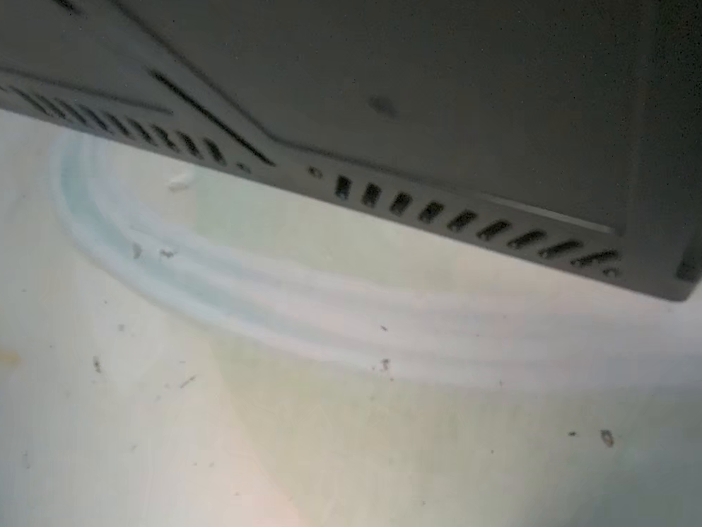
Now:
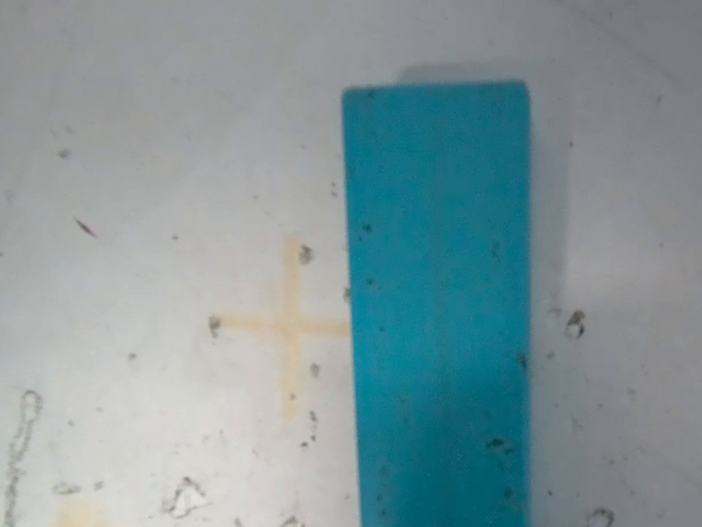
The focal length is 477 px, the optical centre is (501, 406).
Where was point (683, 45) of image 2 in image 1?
out of view
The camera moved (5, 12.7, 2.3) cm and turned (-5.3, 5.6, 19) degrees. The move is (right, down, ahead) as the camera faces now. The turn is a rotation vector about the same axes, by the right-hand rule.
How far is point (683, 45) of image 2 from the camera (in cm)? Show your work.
In image 1: out of view, so can't triangulate
Estimated depth: about 8.0 cm
